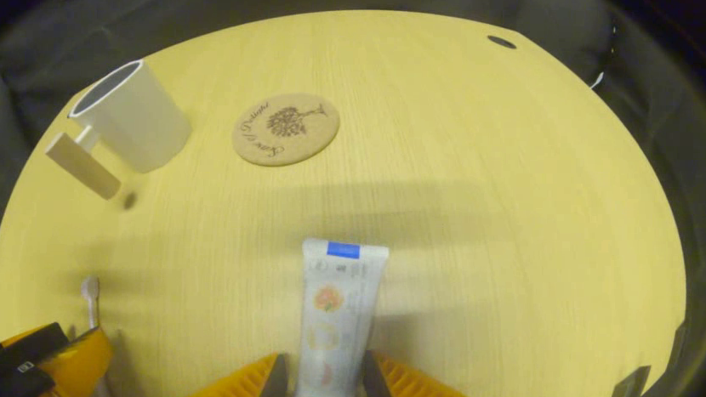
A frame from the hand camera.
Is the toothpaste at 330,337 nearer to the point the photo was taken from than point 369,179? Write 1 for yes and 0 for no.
1

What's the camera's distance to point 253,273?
16.1 centimetres, roughly.

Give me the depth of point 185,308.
14.7 centimetres or so.

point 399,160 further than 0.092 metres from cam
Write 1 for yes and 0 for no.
1

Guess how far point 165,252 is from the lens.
Roughly 16.8 centimetres.

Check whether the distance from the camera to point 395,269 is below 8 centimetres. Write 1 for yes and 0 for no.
0

